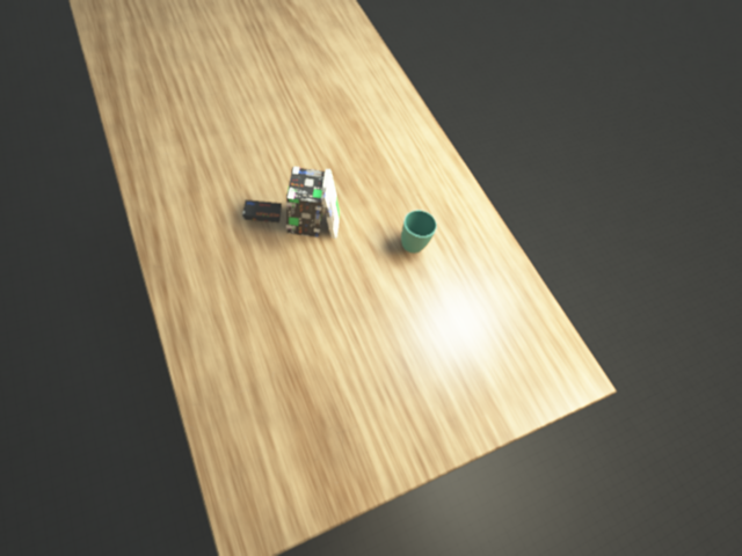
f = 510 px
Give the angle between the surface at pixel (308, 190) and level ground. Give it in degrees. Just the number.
0
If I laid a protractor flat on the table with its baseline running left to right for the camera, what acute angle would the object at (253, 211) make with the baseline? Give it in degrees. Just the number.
1
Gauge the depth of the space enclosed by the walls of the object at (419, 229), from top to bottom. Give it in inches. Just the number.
1.9
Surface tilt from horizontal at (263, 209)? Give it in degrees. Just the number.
0
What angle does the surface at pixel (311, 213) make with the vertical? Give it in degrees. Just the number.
0
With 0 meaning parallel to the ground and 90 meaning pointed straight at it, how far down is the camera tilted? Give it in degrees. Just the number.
59
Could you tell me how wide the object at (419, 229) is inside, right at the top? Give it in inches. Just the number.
1.8
